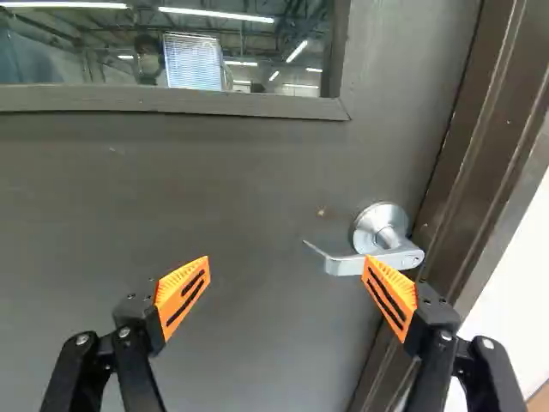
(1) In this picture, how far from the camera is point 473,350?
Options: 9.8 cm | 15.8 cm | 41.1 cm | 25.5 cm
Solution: 9.8 cm
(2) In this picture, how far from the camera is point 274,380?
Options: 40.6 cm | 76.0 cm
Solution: 40.6 cm
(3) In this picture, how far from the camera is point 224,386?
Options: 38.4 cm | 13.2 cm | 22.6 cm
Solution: 38.4 cm
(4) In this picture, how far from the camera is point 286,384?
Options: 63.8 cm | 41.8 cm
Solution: 41.8 cm
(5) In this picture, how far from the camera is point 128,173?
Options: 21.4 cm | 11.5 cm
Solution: 21.4 cm
